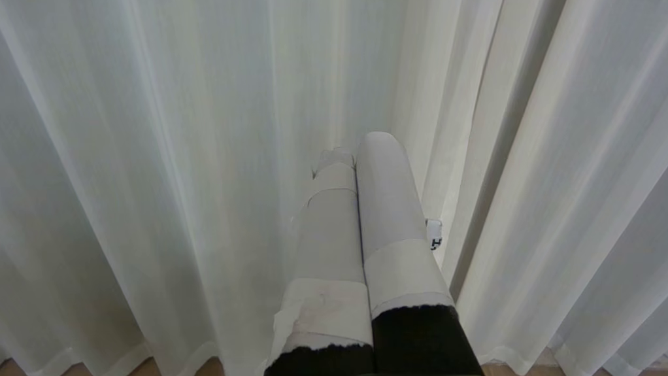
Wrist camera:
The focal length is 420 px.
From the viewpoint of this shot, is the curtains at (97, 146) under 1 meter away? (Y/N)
Y

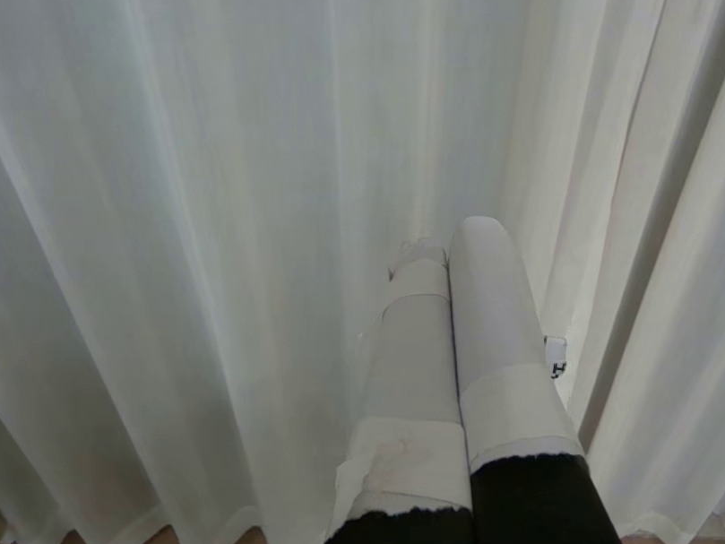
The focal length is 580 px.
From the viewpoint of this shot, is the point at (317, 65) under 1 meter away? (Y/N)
Y

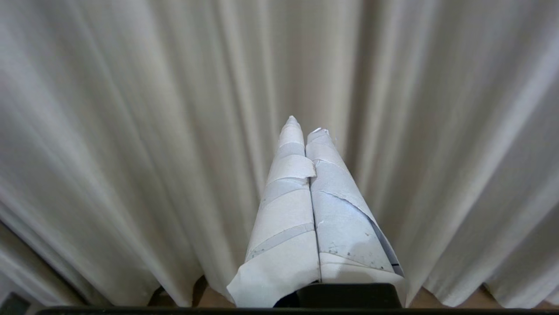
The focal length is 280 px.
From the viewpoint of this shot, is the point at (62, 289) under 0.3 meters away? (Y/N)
N

